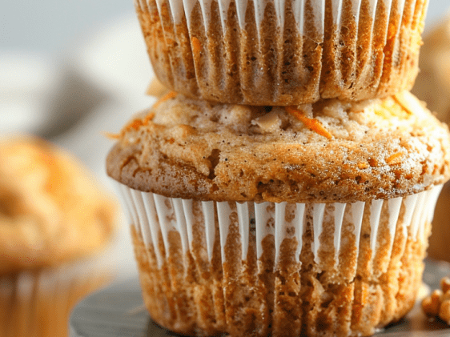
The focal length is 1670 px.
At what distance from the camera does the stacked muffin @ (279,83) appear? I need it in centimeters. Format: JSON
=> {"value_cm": 35.3}
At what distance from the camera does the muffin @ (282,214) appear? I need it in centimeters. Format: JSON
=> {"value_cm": 35.7}
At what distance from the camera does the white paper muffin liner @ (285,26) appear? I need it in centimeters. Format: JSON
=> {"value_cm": 34.9}
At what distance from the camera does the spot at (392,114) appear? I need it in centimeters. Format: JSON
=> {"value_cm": 36.9}
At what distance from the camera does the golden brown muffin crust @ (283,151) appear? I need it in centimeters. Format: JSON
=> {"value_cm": 35.1}
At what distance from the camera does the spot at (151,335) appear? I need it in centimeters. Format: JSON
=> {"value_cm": 37.3}
